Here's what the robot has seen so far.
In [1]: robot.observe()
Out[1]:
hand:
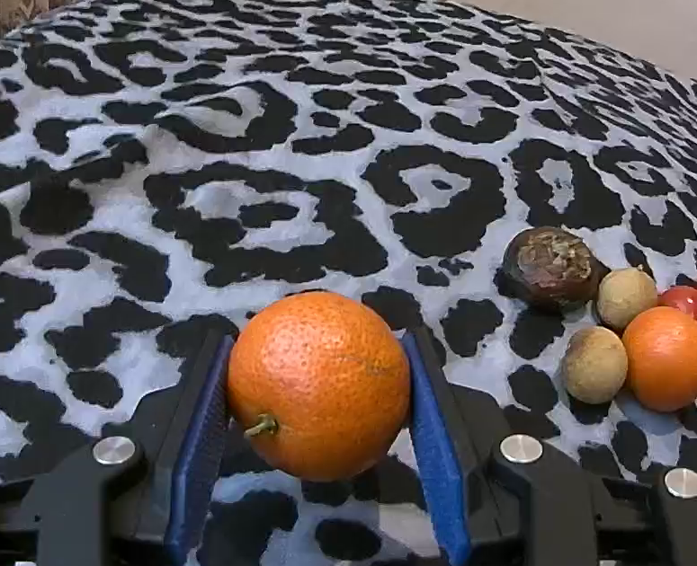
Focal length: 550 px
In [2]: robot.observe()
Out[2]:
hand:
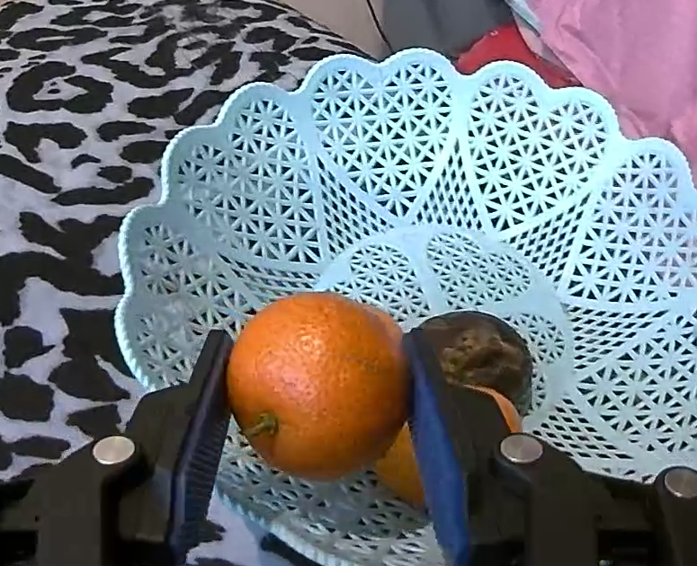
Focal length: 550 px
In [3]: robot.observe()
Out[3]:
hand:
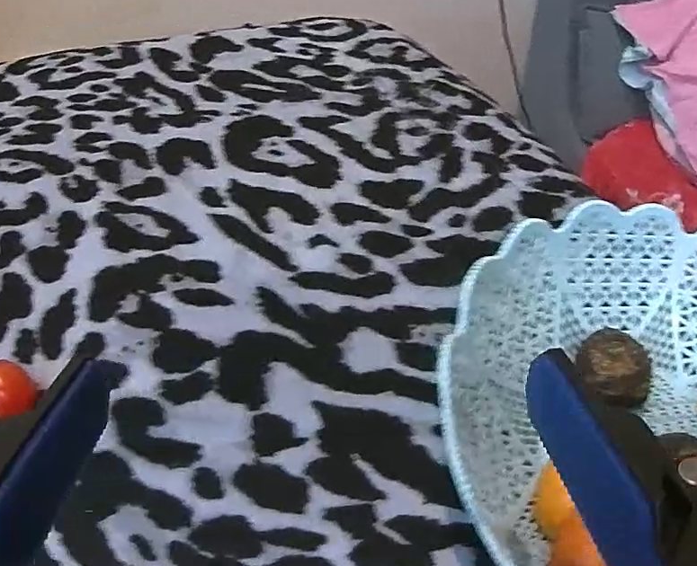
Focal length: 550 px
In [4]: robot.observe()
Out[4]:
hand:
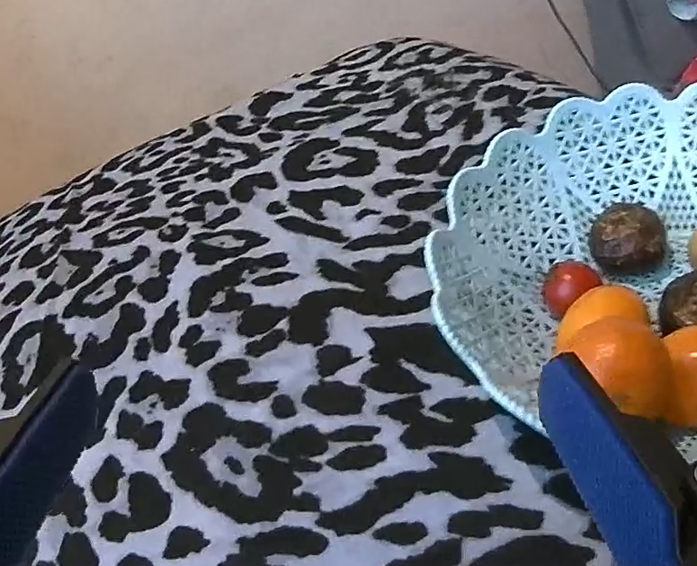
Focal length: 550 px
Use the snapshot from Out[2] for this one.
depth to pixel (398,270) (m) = 0.223
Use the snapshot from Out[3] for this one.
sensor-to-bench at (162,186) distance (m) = 0.307
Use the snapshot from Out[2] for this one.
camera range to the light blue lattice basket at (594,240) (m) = 0.221
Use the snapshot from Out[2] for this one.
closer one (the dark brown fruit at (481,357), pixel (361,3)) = dark brown fruit at (481,357)
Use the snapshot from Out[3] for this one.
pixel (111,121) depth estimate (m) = 0.354
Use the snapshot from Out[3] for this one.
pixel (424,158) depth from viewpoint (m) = 0.347
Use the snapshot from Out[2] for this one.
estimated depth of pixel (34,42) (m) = 0.346
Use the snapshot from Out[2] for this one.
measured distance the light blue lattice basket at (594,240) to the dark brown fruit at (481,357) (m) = 0.091
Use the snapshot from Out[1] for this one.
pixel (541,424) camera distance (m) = 0.175
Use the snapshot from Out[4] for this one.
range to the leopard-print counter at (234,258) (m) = 0.346
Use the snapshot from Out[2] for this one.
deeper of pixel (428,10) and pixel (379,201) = pixel (428,10)
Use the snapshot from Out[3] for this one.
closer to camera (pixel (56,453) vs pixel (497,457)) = pixel (56,453)
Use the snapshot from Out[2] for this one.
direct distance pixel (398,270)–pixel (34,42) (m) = 0.337
